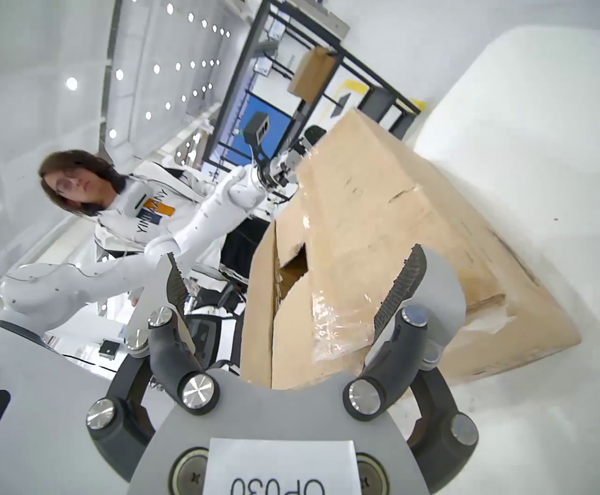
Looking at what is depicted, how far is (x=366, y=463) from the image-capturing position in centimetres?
4.7

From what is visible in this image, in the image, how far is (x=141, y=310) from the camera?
0.089m

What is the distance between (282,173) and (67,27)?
3493mm

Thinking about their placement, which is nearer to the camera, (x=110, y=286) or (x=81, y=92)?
(x=110, y=286)

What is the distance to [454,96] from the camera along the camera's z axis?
349 mm

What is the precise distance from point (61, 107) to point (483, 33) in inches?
158.15

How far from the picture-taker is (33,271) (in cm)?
42.4

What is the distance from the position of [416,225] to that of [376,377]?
0.402ft

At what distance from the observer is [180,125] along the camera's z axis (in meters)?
4.607

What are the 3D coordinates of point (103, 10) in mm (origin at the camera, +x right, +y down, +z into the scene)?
(-2103, -2673, 2346)

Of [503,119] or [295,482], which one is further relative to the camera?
[503,119]

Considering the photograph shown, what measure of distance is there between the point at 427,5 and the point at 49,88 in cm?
380.7

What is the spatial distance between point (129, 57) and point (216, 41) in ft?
6.706

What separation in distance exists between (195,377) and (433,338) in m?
0.077

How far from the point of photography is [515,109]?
0.827 ft

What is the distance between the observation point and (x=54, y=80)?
226.7cm

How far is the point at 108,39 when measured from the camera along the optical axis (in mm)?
2606

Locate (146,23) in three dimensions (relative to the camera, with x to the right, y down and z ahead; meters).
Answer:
(-1.976, -3.078, 2.990)

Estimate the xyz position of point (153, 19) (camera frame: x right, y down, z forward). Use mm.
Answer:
(-1921, -3224, 3071)

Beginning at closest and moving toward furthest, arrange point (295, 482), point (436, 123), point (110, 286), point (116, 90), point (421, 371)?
point (295, 482) < point (421, 371) < point (436, 123) < point (110, 286) < point (116, 90)

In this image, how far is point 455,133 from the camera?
330 mm

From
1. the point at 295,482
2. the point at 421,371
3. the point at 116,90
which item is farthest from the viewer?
the point at 116,90

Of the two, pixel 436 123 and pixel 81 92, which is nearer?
pixel 436 123
